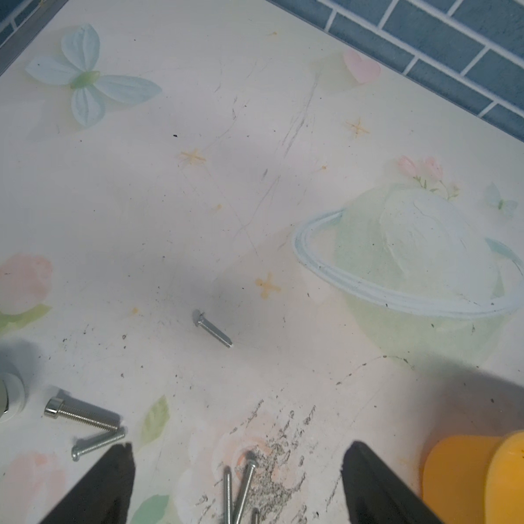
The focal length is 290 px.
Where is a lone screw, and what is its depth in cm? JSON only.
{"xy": [212, 328], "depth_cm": 23.7}
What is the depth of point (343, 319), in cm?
26.5
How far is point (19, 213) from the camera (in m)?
0.233
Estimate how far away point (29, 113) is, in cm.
25.9
